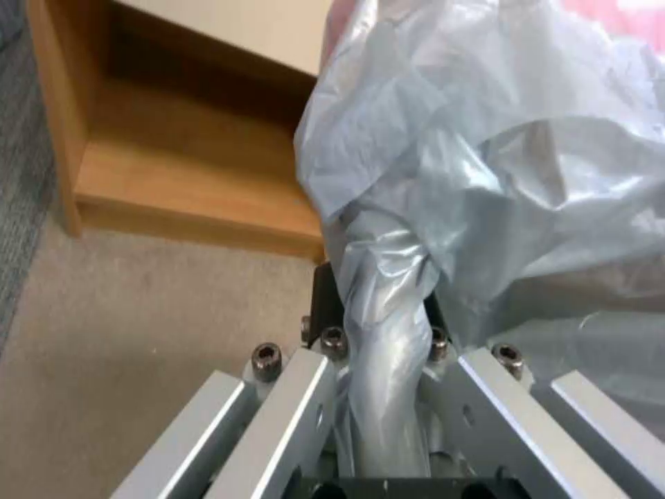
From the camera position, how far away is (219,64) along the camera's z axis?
663mm

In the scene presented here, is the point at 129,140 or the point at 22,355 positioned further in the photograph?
the point at 129,140

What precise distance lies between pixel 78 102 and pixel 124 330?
0.219 m

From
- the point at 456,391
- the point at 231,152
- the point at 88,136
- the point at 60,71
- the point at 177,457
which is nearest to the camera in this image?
the point at 177,457

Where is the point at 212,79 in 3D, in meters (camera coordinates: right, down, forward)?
(-0.230, -0.241, 0.640)

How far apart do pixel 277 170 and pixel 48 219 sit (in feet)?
1.089

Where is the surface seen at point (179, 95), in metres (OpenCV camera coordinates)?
(-0.266, -0.197, 0.580)

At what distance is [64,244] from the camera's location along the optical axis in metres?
0.453

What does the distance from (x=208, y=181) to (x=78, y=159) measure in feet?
0.534

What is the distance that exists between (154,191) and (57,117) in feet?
0.437

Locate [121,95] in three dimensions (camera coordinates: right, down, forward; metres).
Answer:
(-0.332, -0.181, 0.526)

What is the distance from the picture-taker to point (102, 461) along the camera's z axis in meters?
0.373

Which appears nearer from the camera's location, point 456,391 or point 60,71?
point 456,391

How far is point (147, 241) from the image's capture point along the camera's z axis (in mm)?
501

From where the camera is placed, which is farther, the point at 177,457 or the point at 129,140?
the point at 129,140

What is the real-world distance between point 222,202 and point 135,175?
0.391 feet

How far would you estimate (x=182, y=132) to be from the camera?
54.7 centimetres

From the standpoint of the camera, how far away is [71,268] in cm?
44.2

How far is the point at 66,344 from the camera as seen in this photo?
405mm

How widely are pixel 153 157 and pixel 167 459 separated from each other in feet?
1.670

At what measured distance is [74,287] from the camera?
1.425 ft

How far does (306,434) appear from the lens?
0.081 metres

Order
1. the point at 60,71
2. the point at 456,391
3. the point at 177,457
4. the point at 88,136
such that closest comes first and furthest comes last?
the point at 177,457 → the point at 456,391 → the point at 60,71 → the point at 88,136
